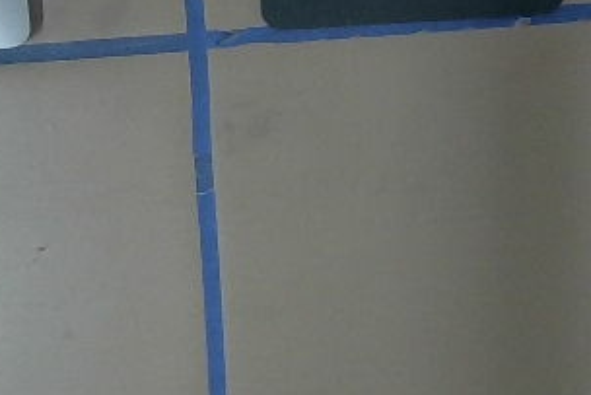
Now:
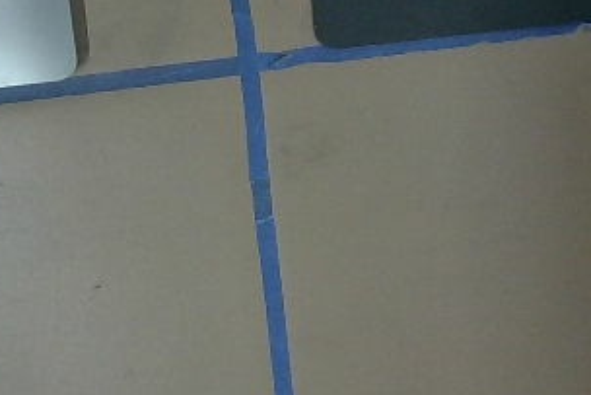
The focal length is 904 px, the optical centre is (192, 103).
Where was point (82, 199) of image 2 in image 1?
[30, 163]
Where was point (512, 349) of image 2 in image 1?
[439, 329]
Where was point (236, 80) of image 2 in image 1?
[184, 56]
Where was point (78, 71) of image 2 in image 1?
[32, 39]
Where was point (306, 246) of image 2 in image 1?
[244, 219]
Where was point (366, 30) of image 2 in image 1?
[312, 13]
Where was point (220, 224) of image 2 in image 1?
[163, 194]
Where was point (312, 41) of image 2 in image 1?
[258, 22]
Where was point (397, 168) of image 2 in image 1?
[336, 149]
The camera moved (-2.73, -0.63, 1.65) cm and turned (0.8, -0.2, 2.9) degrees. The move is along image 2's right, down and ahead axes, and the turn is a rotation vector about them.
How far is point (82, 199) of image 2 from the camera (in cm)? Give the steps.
In image 1: (30, 163)
Lens distortion: small
Without the rotation = (30, 163) rotated by (-0.8, 0.2, -2.9) degrees = (37, 184)
Shift in x = 37 - 82 = -45 px
Pixels from centre = 37 - 192 = -155 px
Depth = (focal length * move right - pixels from centre * move ahead) / shift = (904 * (-2.73) - (-155) * 1.65) / (-45) = (-2467.92 - (-255.75)) / (-45) = -2212.17 / (-45) = 49.2 cm
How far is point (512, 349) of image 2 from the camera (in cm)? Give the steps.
In image 1: (439, 329)
Lens distortion: small
Without the rotation = (439, 329) rotated by (-0.8, 0.2, -2.9) degrees = (455, 330)
Shift in x = 455 - 512 = -57 px
Pixels from centre = 455 - 192 = 263 px
Depth = (focal length * move right - pixels from centre * move ahead) / shift = (904 * (-2.73) - 263 * 1.65) / (-57) = (-2467.92 - 433.95) / (-57) = -2901.87 / (-57) = 50.9 cm
